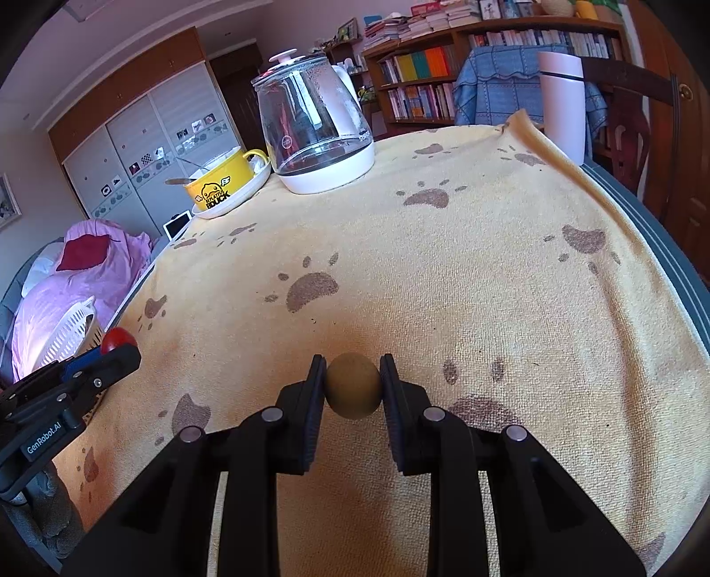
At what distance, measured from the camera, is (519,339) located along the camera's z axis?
0.133 m

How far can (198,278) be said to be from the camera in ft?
0.946

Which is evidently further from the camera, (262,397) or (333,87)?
(333,87)

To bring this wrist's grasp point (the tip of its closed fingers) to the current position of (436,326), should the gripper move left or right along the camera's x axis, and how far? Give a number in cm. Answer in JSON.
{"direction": "right", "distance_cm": 4.9}

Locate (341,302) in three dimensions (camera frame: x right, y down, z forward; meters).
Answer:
(-0.008, 0.007, 0.197)

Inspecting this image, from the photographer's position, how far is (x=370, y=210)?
0.876 feet

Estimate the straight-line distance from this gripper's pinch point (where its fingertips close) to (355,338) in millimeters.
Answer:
42

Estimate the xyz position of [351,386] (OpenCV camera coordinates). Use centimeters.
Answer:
(-0.1, 3.7, 10.4)

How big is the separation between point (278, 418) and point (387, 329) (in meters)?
0.105

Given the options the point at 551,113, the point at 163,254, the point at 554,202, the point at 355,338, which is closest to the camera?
the point at 355,338

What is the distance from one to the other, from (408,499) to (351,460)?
35mm

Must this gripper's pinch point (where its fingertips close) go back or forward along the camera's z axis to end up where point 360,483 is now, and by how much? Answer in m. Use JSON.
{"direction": "back", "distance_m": 0.022}

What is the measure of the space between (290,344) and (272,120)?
311 millimetres

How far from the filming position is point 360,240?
23.9 centimetres

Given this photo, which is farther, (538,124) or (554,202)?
(538,124)

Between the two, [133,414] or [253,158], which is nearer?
[133,414]

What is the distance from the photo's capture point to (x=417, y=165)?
0.323 metres

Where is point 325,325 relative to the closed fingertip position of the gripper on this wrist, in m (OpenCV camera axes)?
(-0.020, -0.014, 0.057)

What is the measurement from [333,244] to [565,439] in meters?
0.231

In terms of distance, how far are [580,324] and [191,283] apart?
1.224 ft

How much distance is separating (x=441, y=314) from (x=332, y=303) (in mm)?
79

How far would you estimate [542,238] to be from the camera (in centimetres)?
17.8

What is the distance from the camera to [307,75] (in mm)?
259

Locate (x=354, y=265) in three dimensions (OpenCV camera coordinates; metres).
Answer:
(0.002, -0.022, 0.221)

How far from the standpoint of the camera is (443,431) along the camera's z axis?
0.221ft

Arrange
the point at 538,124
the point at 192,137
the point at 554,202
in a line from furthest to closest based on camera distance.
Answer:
the point at 192,137 → the point at 538,124 → the point at 554,202

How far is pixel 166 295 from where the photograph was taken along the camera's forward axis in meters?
0.296
